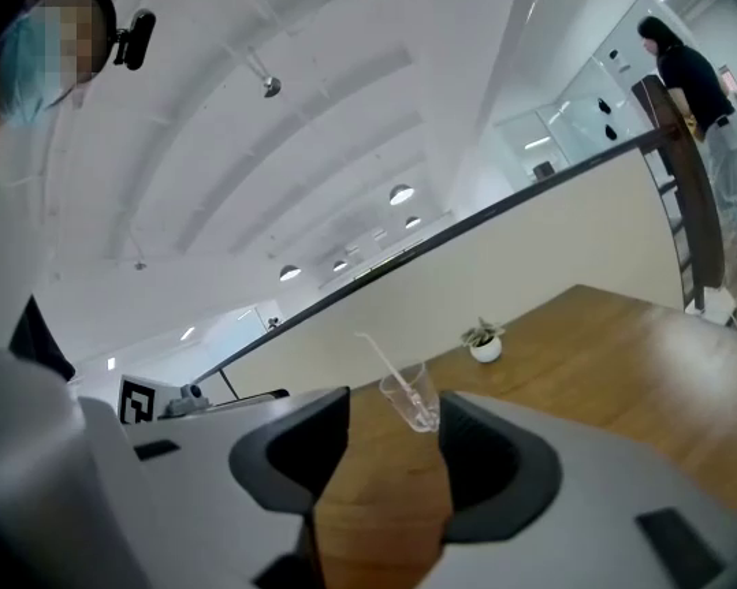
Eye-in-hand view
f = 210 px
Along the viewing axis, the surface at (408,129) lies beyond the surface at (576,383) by three hundred thirty-three centimetres.
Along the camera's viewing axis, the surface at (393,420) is thirty-seven centimetres out.
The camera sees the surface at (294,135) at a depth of two hundred seventy-seven centimetres.
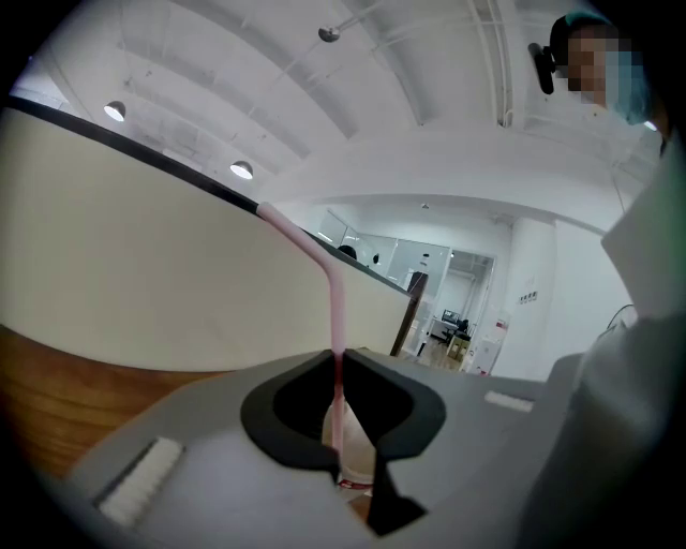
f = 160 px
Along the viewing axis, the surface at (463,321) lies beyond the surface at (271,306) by three hundred ninety-nine centimetres.
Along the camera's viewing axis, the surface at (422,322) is three hundred eight centimetres out.
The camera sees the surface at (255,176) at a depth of four hundred thirty-four centimetres.
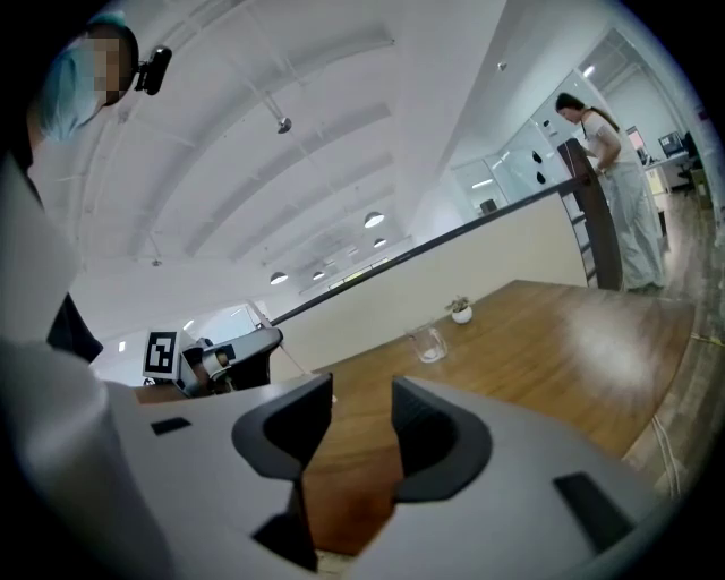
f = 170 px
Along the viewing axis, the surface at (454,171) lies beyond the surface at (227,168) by eighty-five centimetres.
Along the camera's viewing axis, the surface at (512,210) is fifty-six centimetres out.
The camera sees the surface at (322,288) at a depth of six hundred forty-seven centimetres.
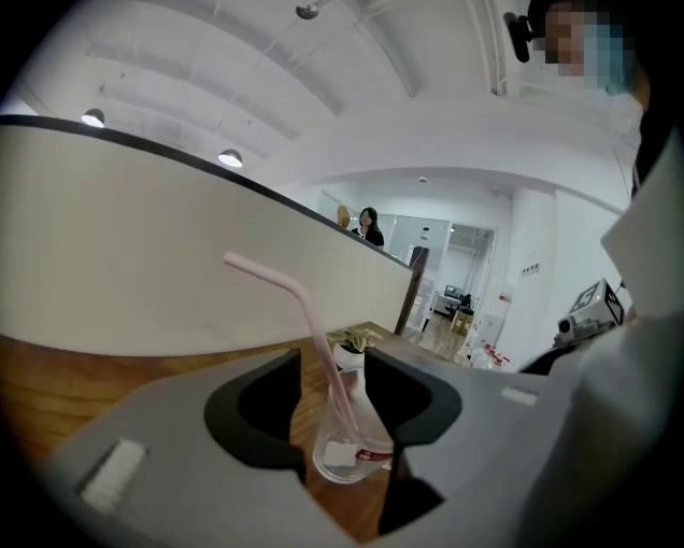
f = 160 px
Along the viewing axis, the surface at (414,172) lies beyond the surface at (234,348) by one hundred forty-six centimetres.
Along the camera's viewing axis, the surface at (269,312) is twenty-seven centimetres out.
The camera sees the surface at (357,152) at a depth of two hundred twelve centimetres.
